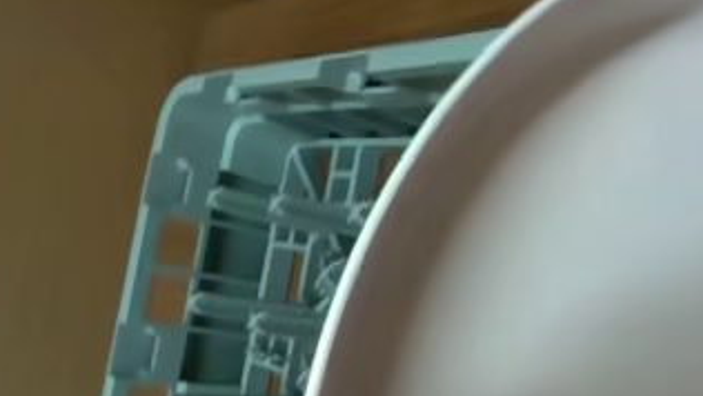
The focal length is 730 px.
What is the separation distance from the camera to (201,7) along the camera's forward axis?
23.79 inches

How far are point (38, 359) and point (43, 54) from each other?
224 mm

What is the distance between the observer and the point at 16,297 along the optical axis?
500mm

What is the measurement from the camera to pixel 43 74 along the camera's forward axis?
518 mm

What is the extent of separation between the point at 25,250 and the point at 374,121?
297mm

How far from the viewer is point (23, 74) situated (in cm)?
50.8

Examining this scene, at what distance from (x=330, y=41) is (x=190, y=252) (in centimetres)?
15.9

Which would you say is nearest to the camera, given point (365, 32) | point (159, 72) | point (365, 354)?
point (365, 354)

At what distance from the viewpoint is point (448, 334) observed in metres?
0.114

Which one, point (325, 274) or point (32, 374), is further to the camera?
point (32, 374)

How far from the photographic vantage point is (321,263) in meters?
0.388

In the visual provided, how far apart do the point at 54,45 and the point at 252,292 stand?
0.259 meters

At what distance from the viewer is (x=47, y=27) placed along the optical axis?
520 millimetres

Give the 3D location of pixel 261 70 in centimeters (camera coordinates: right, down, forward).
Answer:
(-4.4, -6.1, 35.0)

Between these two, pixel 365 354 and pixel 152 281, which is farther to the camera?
pixel 152 281

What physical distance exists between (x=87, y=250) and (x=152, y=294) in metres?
0.166

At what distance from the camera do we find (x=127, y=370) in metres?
0.379

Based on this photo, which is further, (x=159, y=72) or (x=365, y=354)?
(x=159, y=72)

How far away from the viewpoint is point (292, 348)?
0.393 metres

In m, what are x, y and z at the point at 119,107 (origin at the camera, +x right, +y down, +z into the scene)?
(-0.182, -0.070, 0.556)

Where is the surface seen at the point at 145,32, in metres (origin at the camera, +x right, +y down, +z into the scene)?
(-0.164, -0.131, 0.572)

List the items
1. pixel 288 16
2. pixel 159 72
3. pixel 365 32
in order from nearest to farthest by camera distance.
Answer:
pixel 365 32, pixel 288 16, pixel 159 72

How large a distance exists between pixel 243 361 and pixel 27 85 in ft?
0.876
